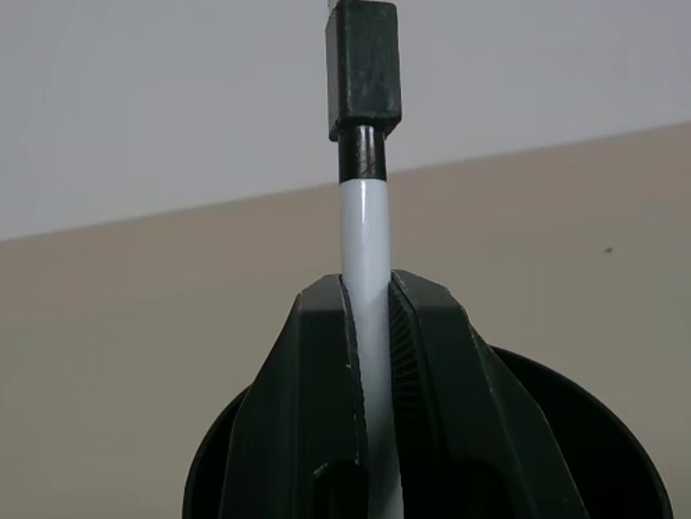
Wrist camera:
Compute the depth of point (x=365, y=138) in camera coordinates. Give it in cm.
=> Close to 9.9 centimeters.
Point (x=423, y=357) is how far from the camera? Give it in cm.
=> Close to 6.8 centimeters.
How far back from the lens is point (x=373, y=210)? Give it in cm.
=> It's about 9.6 centimeters away.
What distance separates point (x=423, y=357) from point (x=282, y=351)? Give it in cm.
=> 1.8 centimeters or so.
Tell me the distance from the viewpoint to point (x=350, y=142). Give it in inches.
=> I'd estimate 3.9 inches.
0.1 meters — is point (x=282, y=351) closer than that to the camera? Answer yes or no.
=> yes
